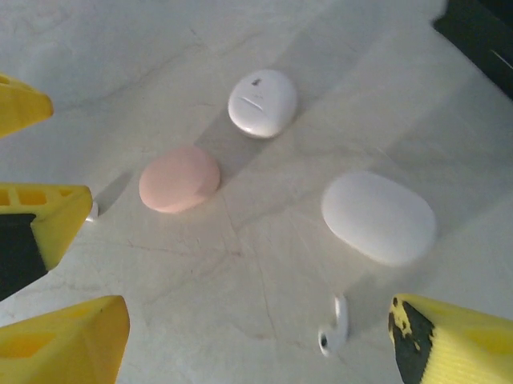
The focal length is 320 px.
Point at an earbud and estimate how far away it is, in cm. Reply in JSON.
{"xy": [332, 336], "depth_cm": 17.3}
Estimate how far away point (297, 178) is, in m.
0.212
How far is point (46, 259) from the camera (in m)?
0.141
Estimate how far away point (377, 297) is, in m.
0.178
